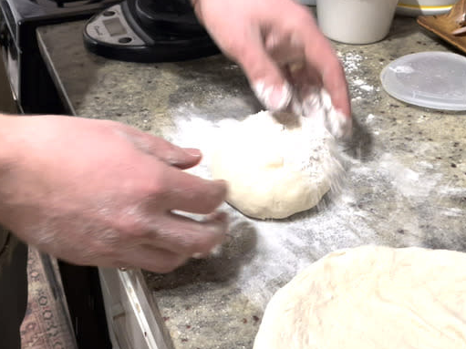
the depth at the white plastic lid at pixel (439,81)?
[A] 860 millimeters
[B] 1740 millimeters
A
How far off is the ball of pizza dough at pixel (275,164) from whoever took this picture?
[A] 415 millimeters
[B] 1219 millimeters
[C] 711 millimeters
C
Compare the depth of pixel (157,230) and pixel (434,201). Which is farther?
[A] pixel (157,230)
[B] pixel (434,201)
B
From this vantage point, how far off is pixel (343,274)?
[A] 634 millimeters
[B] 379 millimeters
A
